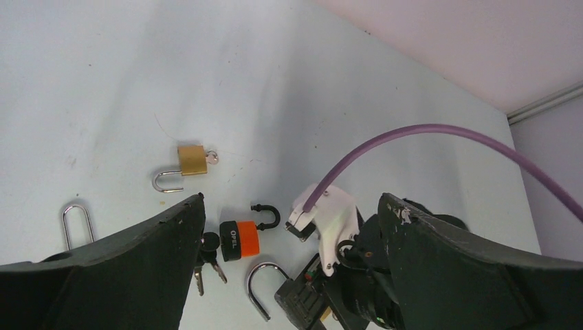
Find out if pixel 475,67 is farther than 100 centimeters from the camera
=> nope
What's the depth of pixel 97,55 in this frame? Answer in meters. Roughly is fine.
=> 0.37 meters
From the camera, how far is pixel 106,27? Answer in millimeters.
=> 384 millimeters
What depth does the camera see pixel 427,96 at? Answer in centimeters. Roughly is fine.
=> 69 centimeters
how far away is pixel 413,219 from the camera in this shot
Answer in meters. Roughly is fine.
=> 0.11 meters
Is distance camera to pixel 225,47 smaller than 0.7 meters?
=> yep
